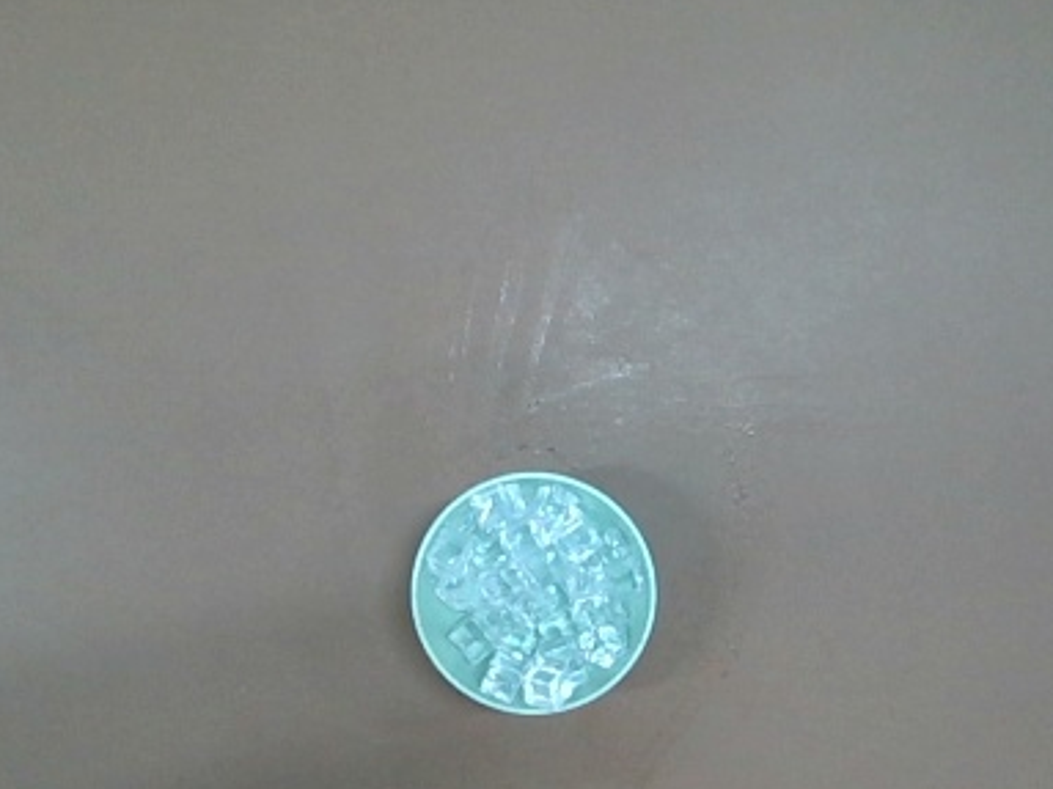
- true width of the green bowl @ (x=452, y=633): 133 mm
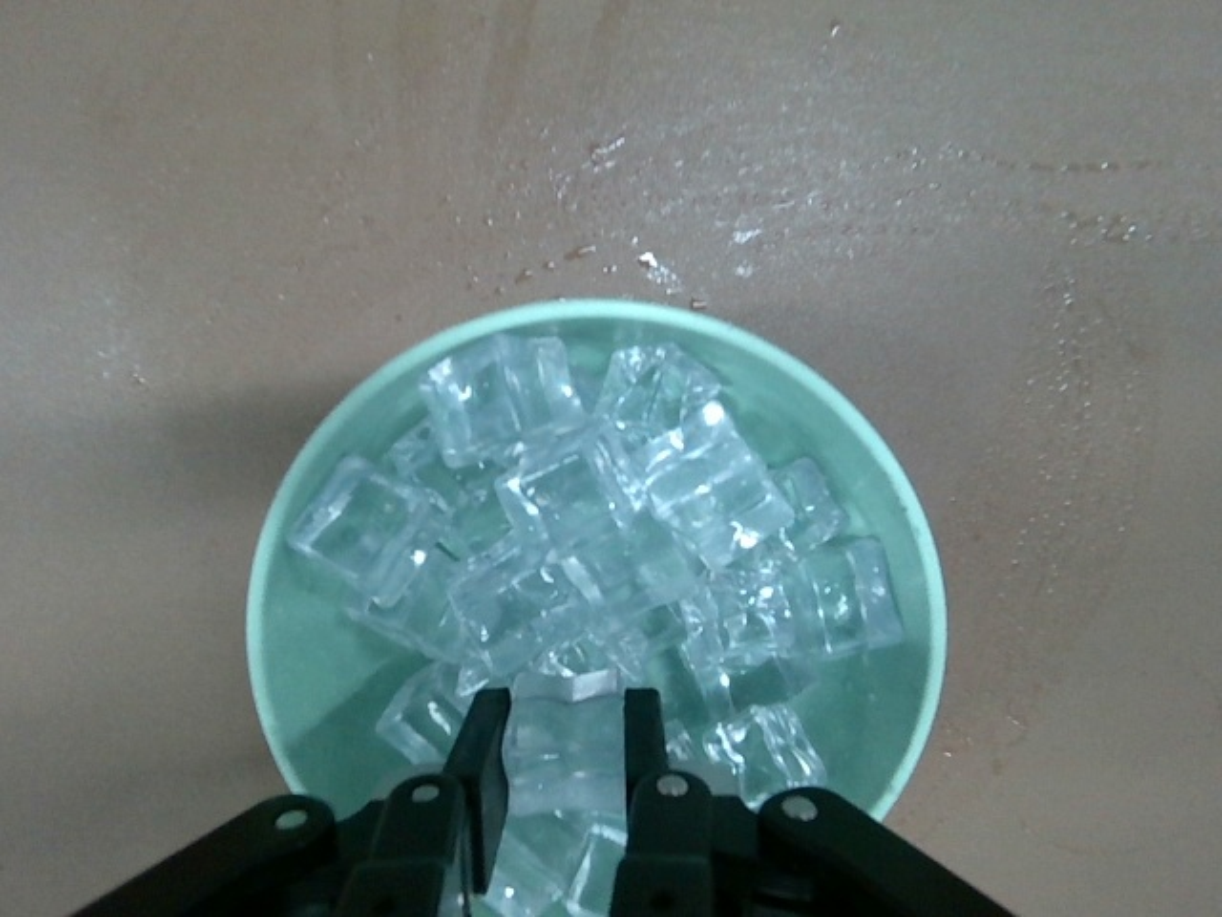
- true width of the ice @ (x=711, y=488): 23 mm
